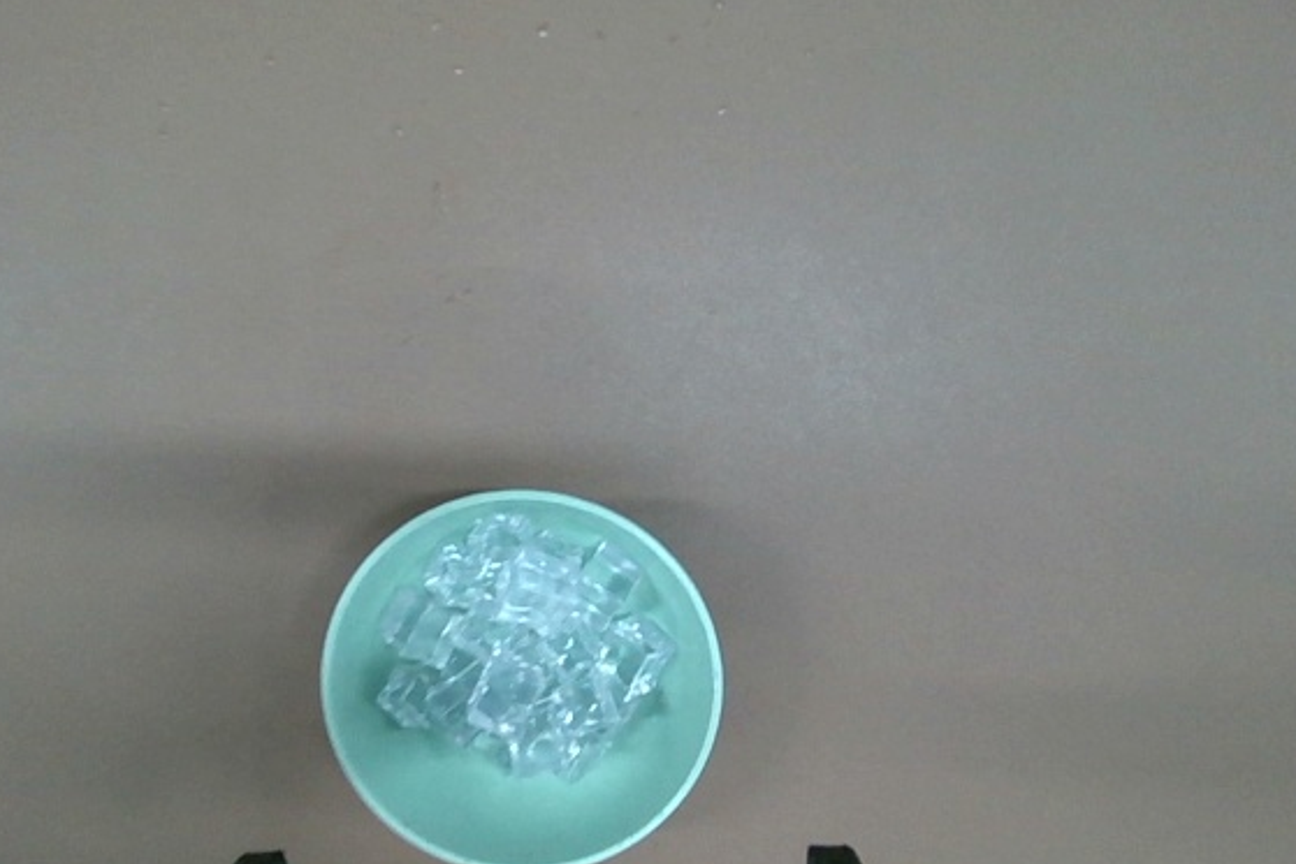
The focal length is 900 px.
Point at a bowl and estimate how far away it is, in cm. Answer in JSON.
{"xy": [446, 797], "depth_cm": 32.3}
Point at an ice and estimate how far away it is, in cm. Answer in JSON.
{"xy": [527, 663], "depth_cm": 33.3}
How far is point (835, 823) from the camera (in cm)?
36.4
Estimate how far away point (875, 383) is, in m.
0.336
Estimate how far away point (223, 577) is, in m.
0.347
